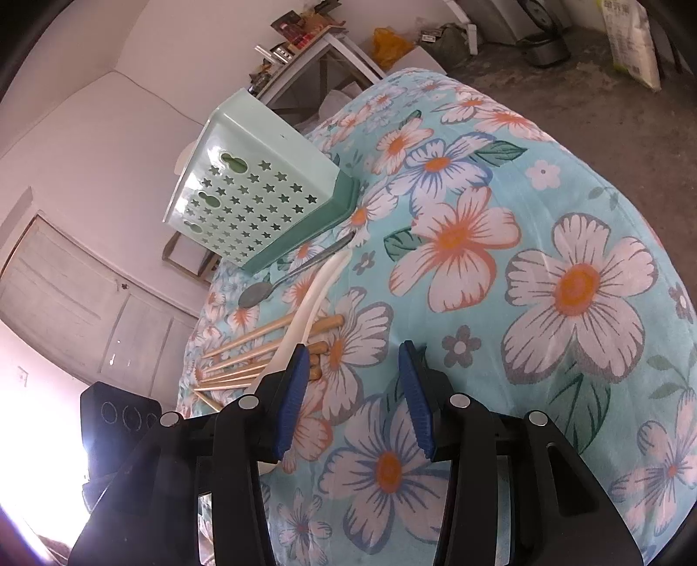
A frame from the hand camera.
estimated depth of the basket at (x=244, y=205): 22 centimetres.
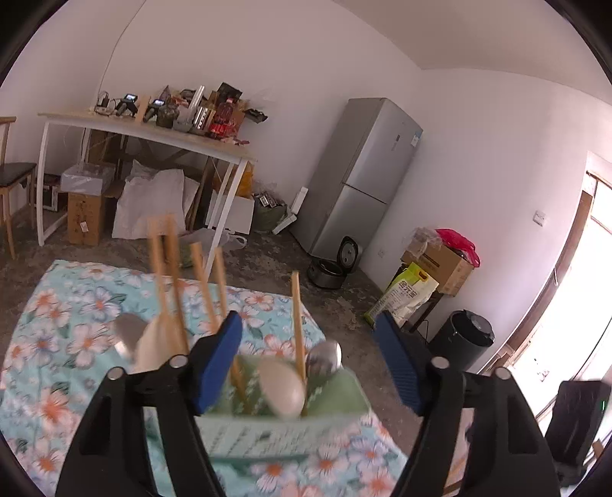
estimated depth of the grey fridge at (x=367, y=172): 188 centimetres.
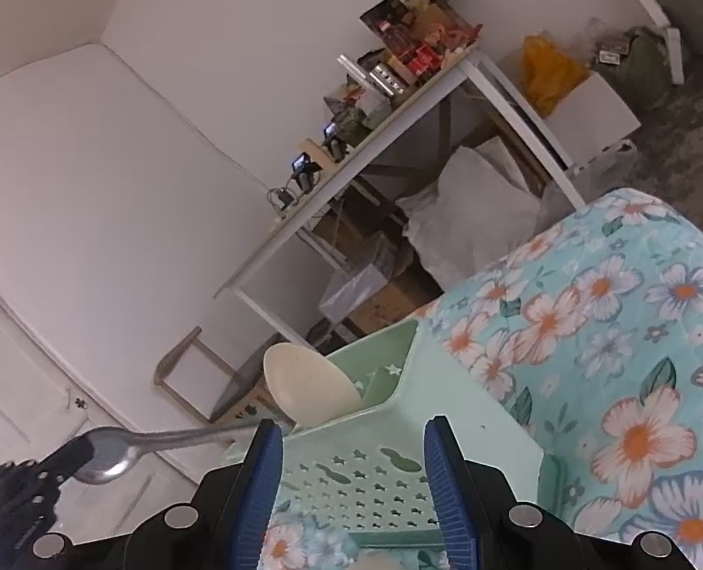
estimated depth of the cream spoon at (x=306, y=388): 23 centimetres.
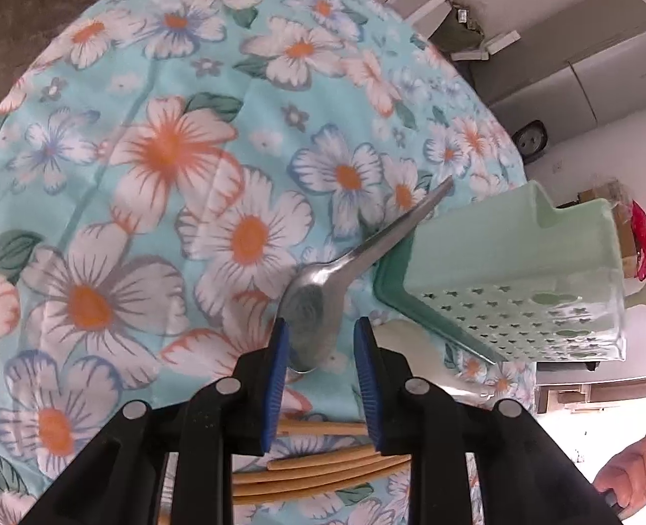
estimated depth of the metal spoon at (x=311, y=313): 14 centimetres.
